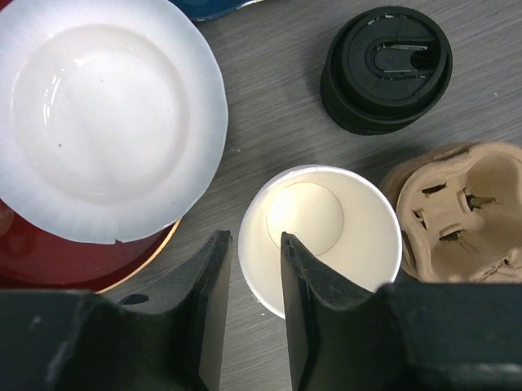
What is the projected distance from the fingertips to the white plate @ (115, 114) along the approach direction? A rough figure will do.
16 centimeters.
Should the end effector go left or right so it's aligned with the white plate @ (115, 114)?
Left.
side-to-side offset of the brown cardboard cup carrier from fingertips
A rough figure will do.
Right 17 centimeters.
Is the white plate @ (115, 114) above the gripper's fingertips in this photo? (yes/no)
Yes.
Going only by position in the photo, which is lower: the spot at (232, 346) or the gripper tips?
The spot at (232, 346).
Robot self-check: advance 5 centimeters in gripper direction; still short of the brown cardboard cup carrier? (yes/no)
Yes.
